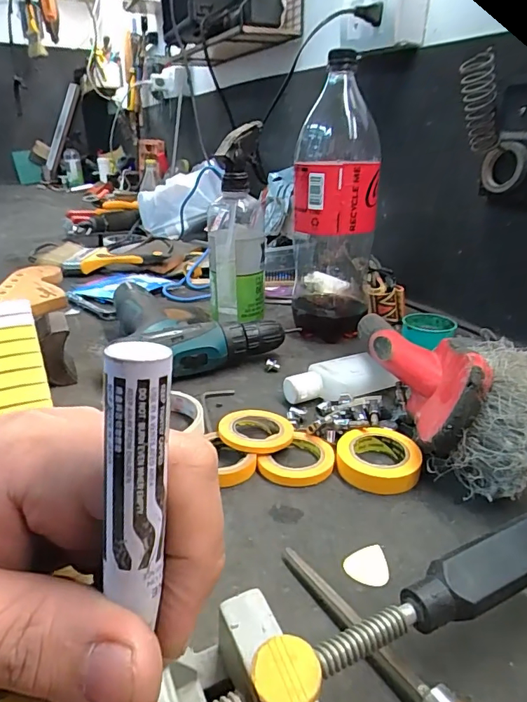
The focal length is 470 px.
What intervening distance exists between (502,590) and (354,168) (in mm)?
390

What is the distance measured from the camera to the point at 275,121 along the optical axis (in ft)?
3.055

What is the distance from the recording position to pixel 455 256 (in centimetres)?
60.7

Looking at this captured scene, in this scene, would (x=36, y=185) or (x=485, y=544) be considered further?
(x=36, y=185)

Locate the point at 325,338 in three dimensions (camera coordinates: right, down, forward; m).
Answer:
(0.076, -0.015, 0.573)

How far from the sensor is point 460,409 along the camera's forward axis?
0.974 ft

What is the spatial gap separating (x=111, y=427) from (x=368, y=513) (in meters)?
0.249

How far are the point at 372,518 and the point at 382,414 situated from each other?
122 mm

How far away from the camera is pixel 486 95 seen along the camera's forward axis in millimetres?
446

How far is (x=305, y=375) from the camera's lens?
0.437 metres

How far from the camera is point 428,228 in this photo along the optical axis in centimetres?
64.3

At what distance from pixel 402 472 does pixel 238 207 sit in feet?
1.046

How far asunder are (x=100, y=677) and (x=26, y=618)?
23 millimetres

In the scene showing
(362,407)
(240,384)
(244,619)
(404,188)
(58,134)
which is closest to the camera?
(244,619)

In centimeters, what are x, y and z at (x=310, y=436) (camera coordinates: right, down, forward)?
(3.7, 6.9, 37.6)

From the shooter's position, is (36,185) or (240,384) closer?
(240,384)

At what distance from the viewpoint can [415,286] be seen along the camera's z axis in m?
0.674

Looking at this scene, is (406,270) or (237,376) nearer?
(237,376)

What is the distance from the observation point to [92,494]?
0.392 feet

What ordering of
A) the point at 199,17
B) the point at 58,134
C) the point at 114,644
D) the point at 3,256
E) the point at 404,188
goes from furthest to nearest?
1. the point at 58,134
2. the point at 3,256
3. the point at 199,17
4. the point at 404,188
5. the point at 114,644

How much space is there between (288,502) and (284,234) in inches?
26.45

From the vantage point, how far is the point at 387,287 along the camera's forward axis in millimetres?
609

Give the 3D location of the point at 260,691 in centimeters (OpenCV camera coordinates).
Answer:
(-0.1, 11.3, 15.6)
